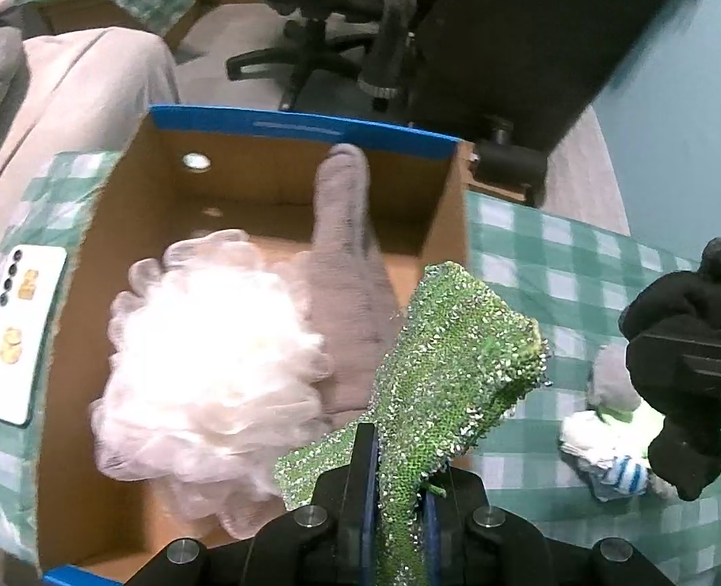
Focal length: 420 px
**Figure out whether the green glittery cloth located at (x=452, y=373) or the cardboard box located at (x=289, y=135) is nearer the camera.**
the green glittery cloth

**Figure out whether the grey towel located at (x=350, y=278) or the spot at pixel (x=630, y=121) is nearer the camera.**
the grey towel located at (x=350, y=278)

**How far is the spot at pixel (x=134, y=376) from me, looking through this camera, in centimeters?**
18.2 cm

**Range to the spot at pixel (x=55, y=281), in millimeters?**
299 mm

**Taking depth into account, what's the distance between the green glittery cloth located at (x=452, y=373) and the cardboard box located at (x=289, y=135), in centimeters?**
23.4 cm

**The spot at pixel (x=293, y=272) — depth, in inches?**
9.8 in

